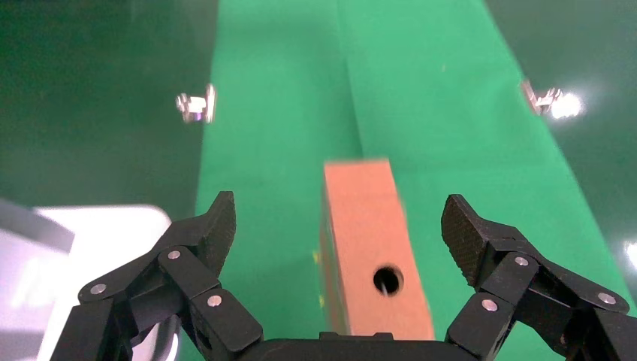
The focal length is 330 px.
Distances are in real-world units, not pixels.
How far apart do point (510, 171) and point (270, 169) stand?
36.6cm

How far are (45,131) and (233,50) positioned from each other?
0.37 m

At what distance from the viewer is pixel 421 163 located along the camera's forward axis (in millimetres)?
505

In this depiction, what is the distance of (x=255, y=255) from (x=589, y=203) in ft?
1.57

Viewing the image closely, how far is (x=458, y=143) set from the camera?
0.52 metres

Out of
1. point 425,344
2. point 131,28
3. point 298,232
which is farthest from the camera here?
point 131,28

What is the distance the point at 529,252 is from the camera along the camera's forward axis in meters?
0.11

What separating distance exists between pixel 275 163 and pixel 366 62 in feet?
0.85

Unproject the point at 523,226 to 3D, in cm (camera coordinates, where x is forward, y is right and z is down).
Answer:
(45.3, 28.3, 5.9)

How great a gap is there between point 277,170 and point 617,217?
1.600 feet

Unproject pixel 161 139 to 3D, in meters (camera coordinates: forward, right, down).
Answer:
(0.556, -0.271, -0.076)

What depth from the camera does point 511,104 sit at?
21.40 inches

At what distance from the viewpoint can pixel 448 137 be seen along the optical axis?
0.52 meters

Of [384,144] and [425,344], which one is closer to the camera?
[425,344]

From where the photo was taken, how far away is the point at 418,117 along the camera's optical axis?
1.779ft

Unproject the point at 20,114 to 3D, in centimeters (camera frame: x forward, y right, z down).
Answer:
(60.8, -56.2, -13.0)

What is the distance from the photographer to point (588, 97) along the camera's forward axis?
1.770ft

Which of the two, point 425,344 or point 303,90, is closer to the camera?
point 425,344

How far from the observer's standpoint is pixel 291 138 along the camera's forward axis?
0.54m

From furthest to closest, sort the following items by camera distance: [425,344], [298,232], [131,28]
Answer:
[131,28] > [298,232] > [425,344]

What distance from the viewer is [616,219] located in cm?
44.8

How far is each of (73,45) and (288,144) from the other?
0.54m

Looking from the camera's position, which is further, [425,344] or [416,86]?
[416,86]
